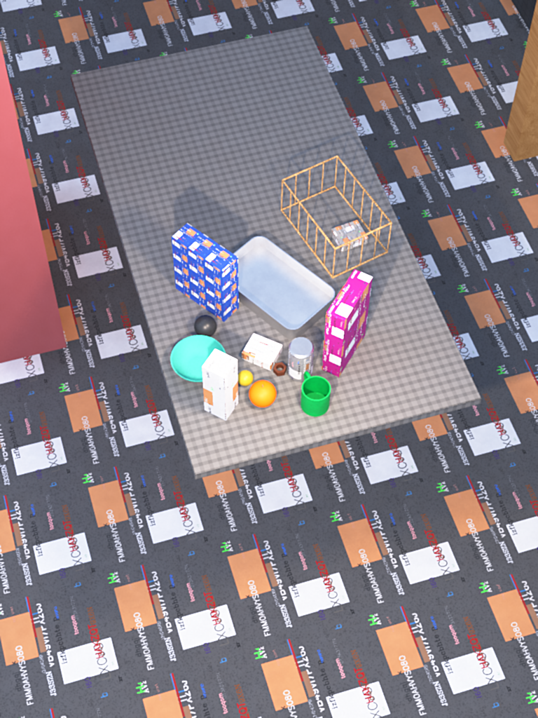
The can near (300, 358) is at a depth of 3.34 m.
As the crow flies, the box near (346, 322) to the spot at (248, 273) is 0.48 m.
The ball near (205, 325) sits 3.47 m from the camera.
